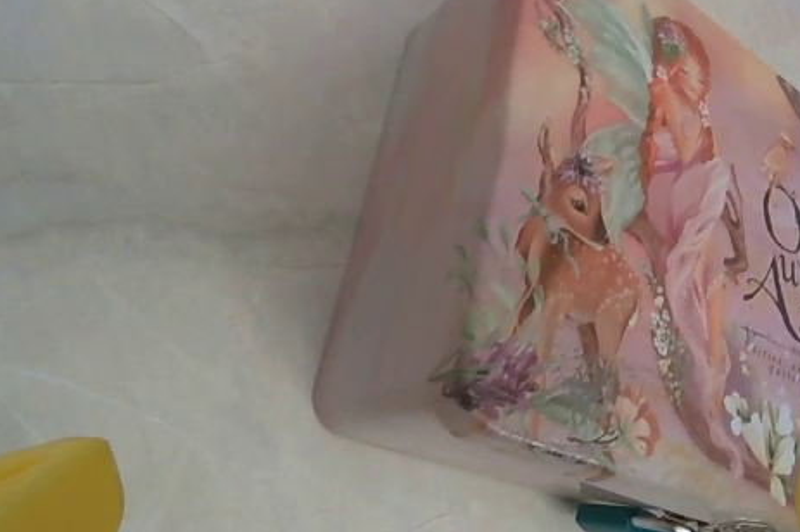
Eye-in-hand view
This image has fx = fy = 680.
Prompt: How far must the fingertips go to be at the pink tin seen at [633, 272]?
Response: 116 mm.

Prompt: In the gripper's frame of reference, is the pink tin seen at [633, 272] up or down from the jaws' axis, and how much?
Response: Down 27 mm.

